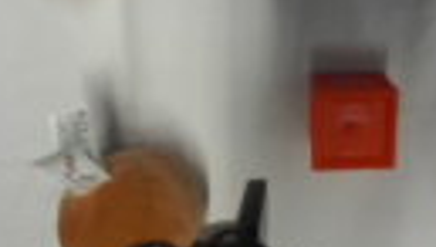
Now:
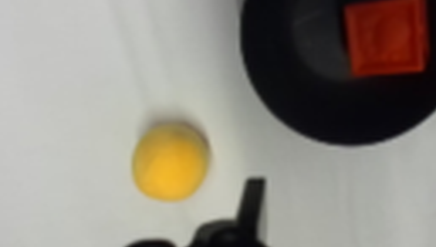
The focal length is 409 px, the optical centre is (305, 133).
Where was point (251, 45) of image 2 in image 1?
out of view
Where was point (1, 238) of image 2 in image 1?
out of view
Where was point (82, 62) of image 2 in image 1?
out of view
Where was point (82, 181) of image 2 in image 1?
out of view
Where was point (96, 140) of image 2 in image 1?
out of view
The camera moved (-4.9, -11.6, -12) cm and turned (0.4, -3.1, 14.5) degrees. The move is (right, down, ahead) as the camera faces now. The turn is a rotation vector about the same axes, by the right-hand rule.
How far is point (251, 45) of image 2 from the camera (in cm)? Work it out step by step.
Match in image 1: out of view, so can't triangulate
Depth ≈ 32.8 cm
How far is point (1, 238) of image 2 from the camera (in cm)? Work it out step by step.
Match in image 1: out of view, so can't triangulate
Depth ≈ 43.5 cm
